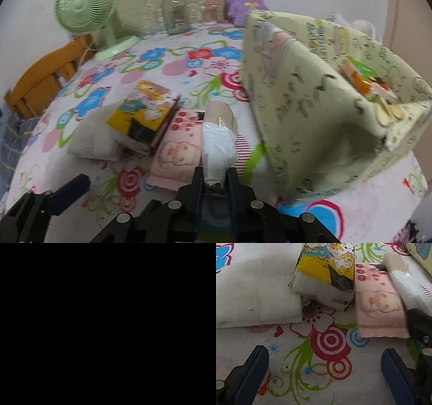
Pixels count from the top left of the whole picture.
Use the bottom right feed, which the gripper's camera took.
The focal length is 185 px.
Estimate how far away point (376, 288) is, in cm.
15.6
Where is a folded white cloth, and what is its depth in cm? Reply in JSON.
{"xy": [256, 296], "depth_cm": 14.1}
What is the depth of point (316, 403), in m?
0.103
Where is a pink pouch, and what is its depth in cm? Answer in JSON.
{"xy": [378, 308], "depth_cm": 14.2}
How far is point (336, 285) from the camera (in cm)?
13.4
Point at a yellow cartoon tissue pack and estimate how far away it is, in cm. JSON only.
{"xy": [325, 273], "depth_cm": 13.4}
